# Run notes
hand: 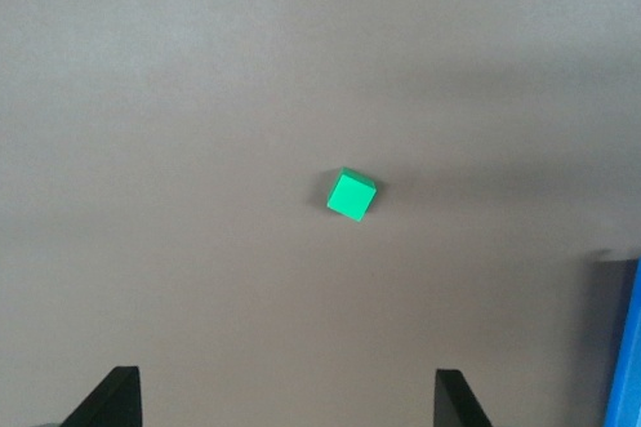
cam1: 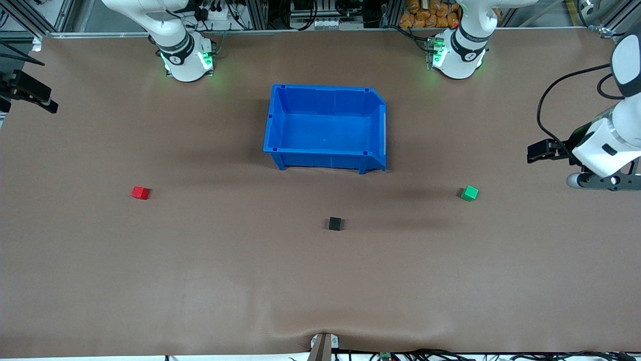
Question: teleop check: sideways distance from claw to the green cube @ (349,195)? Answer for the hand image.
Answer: 38 mm to the right

